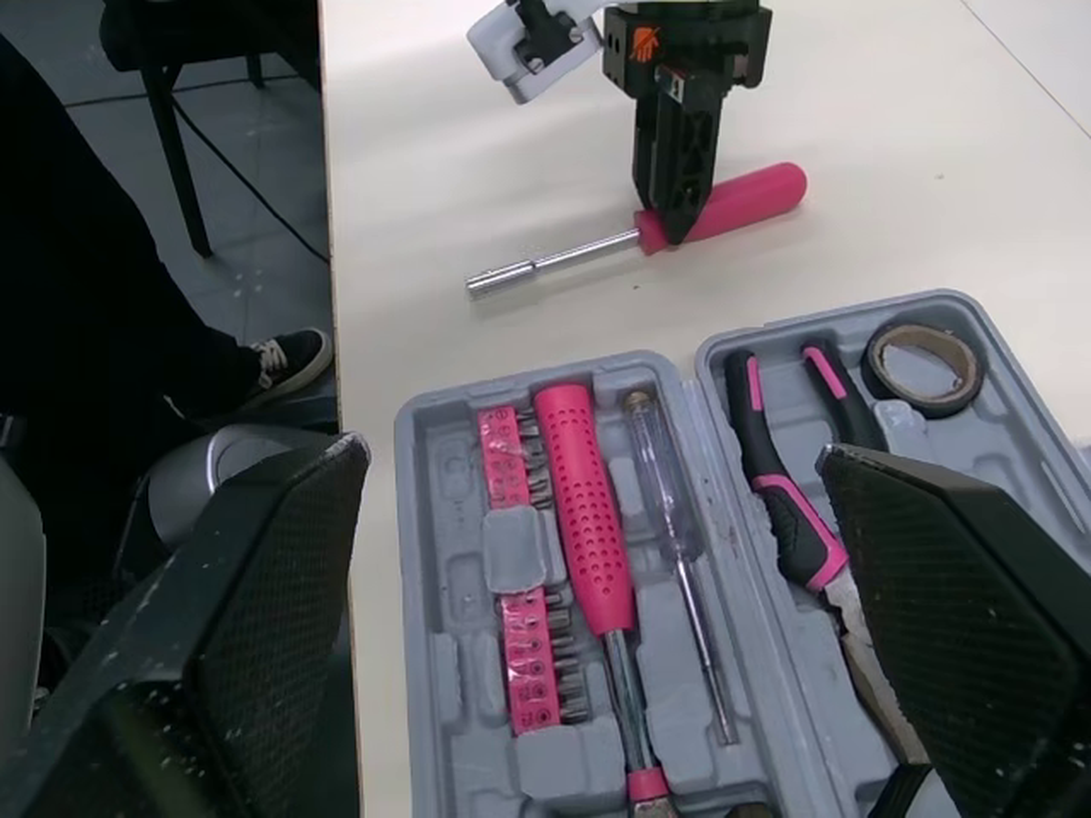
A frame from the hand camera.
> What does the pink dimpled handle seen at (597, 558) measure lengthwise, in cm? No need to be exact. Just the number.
10
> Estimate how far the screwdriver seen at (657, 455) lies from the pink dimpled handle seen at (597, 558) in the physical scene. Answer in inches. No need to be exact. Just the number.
2
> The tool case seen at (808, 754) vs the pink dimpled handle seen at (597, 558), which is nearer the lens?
tool case
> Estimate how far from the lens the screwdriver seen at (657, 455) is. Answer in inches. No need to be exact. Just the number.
10
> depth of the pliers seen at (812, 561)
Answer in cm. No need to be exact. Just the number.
22
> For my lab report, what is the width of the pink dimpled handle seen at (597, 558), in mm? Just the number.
20
